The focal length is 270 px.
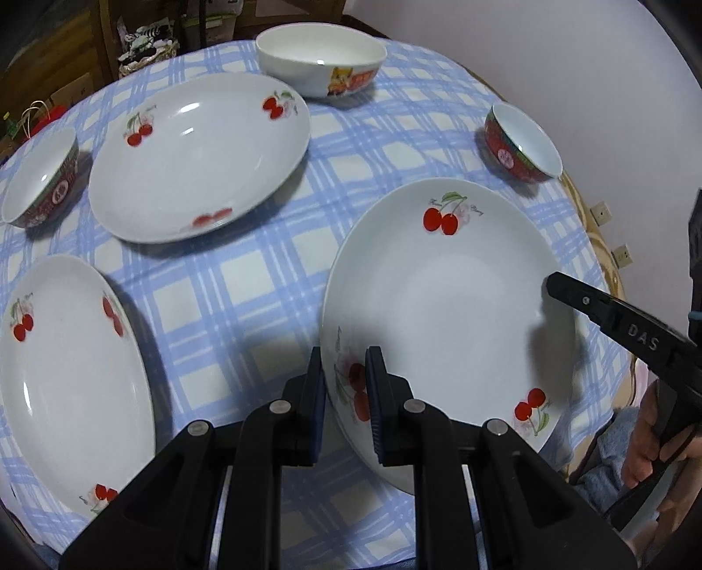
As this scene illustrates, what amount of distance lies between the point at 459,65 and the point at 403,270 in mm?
514

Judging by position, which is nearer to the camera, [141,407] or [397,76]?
[141,407]

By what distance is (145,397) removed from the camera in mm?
113

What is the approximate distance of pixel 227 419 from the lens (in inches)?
5.30

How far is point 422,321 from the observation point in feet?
0.509

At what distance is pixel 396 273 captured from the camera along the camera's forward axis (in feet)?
0.502

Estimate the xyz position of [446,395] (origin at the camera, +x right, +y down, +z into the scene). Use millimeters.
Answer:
(60, 67, 147)

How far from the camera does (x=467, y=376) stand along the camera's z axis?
0.154 meters

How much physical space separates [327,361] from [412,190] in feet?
0.338

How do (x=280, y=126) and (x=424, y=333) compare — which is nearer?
(x=424, y=333)

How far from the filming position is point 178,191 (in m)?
0.166

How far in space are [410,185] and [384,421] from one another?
121 millimetres

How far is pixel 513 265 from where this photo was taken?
0.556 ft

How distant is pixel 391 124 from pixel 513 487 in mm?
287

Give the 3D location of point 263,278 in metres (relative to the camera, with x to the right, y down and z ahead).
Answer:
(-0.053, -0.004, 0.165)

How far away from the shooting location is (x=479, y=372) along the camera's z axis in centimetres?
15.6

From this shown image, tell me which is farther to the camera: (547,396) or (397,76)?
(397,76)

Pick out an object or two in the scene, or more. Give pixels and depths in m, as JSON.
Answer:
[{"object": "blue-checked table", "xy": [246, 298], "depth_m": 0.159}, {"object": "white ceramic cherry-print plate", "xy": [452, 307], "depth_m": 0.162}]
